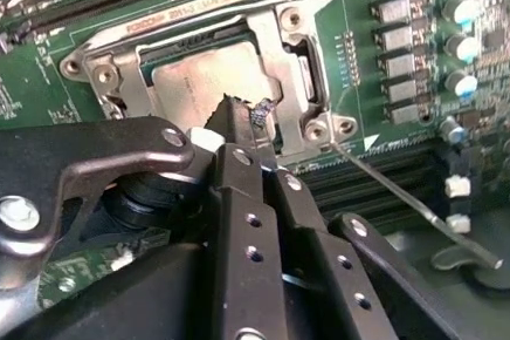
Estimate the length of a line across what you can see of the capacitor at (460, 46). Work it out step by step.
True span ≈ 1.1 cm
Edges: (448, 40), (477, 54)
Apparent span = √((477 - 448)² + (54 - 40)²) = 32 px
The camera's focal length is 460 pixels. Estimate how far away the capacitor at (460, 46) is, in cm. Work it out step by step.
Depth = focal length · true span / apparent span = 460 · 1.1 / 32 = 15.8 cm
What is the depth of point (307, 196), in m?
0.122
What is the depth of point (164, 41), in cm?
16.3
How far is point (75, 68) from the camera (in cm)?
17.4
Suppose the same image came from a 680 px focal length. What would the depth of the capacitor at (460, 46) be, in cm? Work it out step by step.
Depth = focal length · true span / apparent span = 680 · 1.1 / 32 = 23.4 cm
